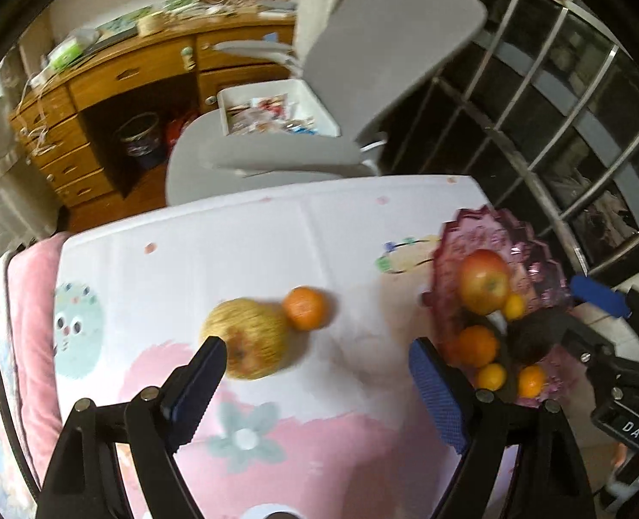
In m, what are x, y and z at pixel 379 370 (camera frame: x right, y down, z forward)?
(0.058, 0.107, 0.234)

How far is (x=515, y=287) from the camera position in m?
0.289

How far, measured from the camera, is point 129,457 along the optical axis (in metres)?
0.149

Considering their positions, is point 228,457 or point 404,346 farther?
point 404,346

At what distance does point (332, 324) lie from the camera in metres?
0.249

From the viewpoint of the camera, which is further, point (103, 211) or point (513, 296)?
point (103, 211)

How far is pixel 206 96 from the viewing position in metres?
0.758

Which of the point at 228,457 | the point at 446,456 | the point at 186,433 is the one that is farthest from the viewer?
the point at 446,456

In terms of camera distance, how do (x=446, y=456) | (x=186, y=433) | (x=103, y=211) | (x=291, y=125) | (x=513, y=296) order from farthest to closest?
(x=103, y=211), (x=291, y=125), (x=513, y=296), (x=446, y=456), (x=186, y=433)

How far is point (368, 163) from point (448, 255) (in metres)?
0.304

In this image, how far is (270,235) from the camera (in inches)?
11.12

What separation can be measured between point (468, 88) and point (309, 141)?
43.8cm

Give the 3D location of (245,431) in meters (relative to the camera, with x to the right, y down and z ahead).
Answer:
(-0.065, 0.151, 0.190)

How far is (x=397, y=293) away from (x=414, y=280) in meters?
0.029

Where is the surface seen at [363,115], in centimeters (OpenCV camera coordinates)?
(8.1, -26.2, 42.4)

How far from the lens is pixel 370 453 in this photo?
0.194 meters

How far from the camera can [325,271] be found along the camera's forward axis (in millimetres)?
273

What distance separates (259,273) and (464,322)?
221mm

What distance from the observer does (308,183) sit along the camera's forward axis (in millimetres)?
326

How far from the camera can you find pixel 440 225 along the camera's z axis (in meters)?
0.332

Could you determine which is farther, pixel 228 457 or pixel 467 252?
pixel 467 252

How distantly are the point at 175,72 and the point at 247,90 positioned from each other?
31.6 centimetres

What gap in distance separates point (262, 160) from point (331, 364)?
25.1cm
